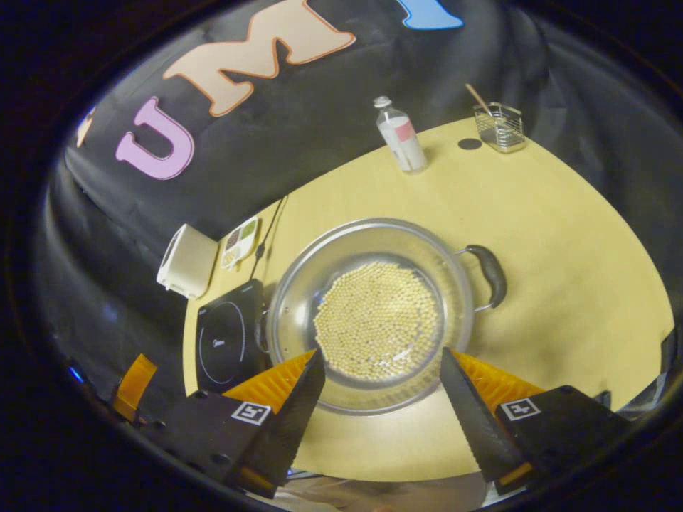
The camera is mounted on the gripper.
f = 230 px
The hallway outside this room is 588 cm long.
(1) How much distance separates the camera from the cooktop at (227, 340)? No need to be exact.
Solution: Approximately 15 inches
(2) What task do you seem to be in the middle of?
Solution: I seem to be handling a large pan of small, pale yellow balls, perhaps to move it or cook with it.
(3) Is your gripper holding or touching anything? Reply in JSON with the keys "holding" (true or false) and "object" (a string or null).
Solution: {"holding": false, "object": null}
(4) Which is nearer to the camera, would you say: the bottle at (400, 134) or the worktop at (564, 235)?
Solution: The worktop
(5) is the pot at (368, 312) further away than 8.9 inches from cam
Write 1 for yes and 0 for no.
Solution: 1
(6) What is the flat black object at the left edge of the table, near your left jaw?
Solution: A portable induction cooktop
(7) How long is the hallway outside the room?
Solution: The hallway outside the room is 588 cm long.
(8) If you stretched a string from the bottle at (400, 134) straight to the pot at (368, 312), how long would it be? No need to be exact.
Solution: Approximately 14 inches
